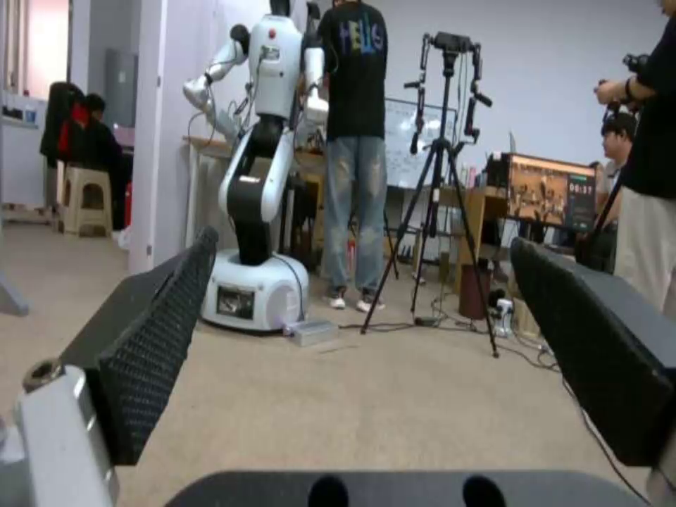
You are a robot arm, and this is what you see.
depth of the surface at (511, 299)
Approximately 2.17 metres.

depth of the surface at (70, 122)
Approximately 2.99 metres.

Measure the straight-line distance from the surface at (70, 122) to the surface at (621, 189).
Approximately 4.00 metres.

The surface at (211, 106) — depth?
Approximately 1.63 metres.

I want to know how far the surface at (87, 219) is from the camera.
Approximately 2.61 metres.

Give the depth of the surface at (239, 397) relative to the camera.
Approximately 1.02 metres.

